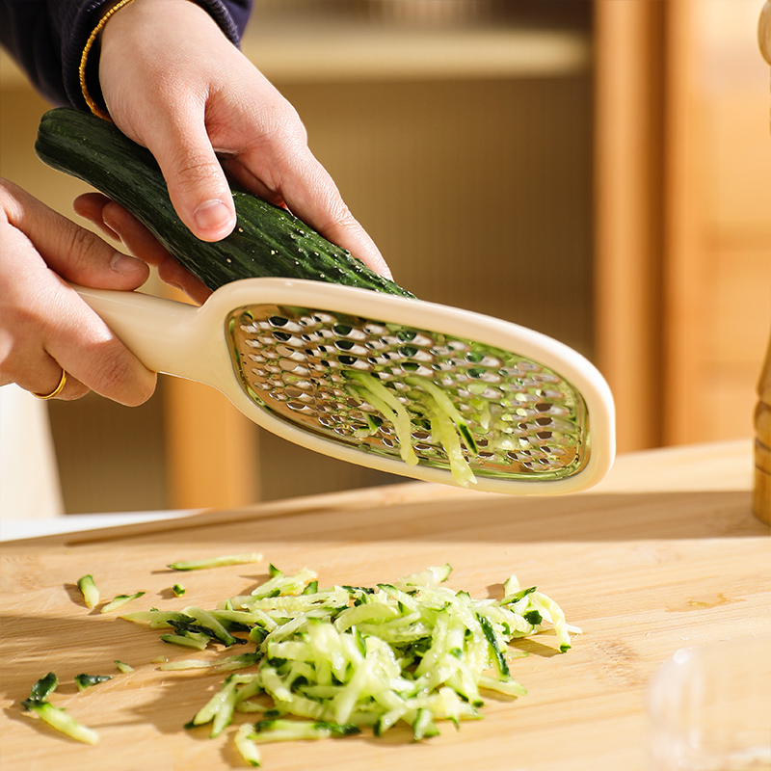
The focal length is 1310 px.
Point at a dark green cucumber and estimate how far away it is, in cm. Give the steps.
Pixel: (156, 211)
Edge pixels: (38, 133), (411, 295)
Span in the image = sqrt((411 - 38)**2 + (295 - 133)**2) = 407 px
True span ~ 17.3 cm
Depth = focal length * true span / span in the image = 1310 * 17.3 / 407 = 55.7 cm
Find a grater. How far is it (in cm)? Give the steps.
Pixel: (383, 379)
Edge pixels: (78, 290), (614, 437)
Span in the image = sqrt((614 - 78)**2 + (437 - 290)**2) = 556 px
True span ~ 21.9 cm
Depth = focal length * true span / span in the image = 1310 * 21.9 / 556 = 51.6 cm
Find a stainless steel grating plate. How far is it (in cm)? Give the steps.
Pixel: (402, 358)
Edge pixels: (228, 341), (587, 437)
Span in the image = sqrt((587 - 228)**2 + (437 - 341)**2) = 372 px
True span ~ 14.6 cm
Depth = focal length * true span / span in the image = 1310 * 14.6 / 372 = 51.4 cm
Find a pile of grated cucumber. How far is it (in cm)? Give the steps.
Pixel: (351, 653)
Edge pixels: (39, 684), (578, 630)
Span in the image = sqrt((578 - 39)**2 + (684 - 630)**2) = 542 px
True span ~ 21.2 cm
Depth = focal length * true span / span in the image = 1310 * 21.2 / 542 = 51.2 cm
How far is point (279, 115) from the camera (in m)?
0.594
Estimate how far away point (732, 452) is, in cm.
74.8
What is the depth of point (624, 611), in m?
0.559
